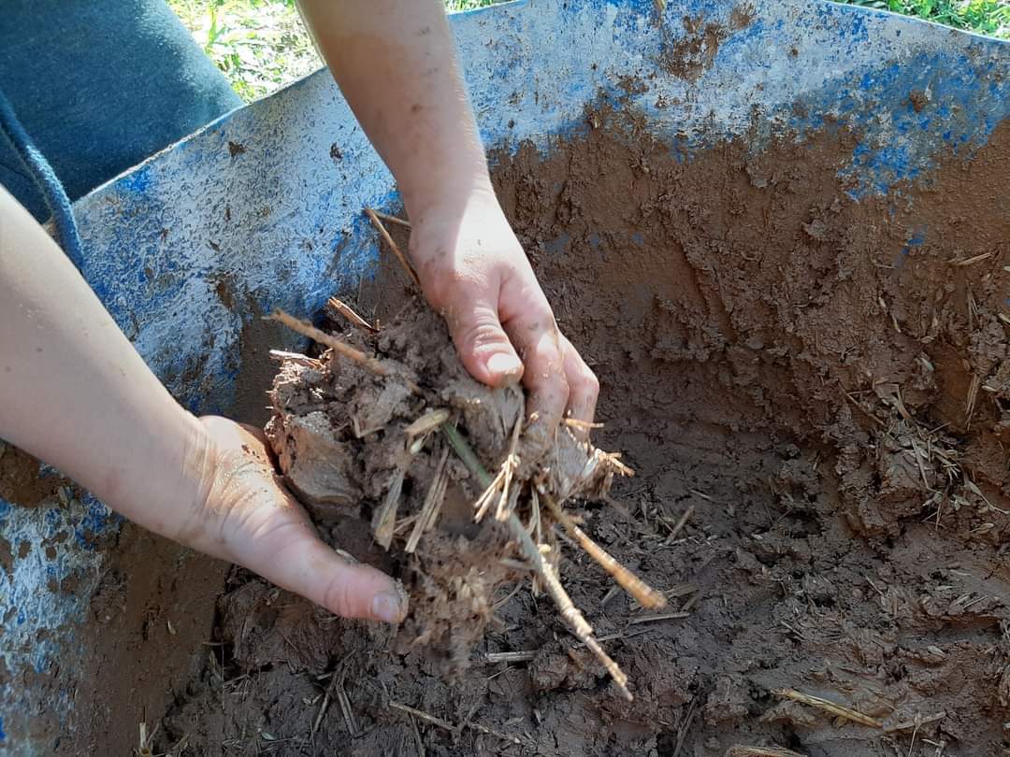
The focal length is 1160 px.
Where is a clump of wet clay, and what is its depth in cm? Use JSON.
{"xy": [433, 477], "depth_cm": 44.8}
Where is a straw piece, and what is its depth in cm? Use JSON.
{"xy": [541, 566], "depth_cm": 43.3}
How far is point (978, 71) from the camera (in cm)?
60.5
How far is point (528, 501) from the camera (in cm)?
45.7
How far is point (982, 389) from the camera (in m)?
0.622
